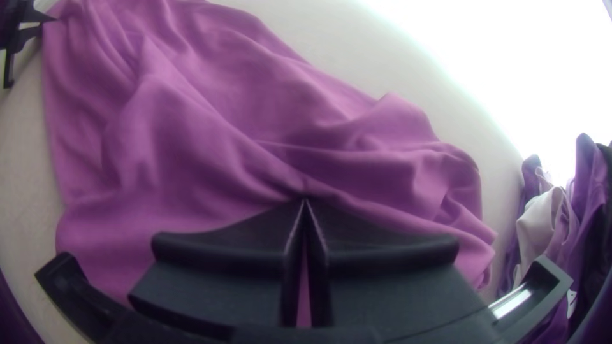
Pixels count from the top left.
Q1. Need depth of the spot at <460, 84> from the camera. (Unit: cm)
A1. approximately 21.5 cm

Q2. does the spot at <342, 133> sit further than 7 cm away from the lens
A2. yes

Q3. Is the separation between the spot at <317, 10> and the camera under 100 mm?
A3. no

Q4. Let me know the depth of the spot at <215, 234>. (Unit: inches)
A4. approximately 1.9 in

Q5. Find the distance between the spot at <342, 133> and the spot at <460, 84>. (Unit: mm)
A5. approximately 218 mm

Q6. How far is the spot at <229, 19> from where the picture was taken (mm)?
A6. approximately 140 mm

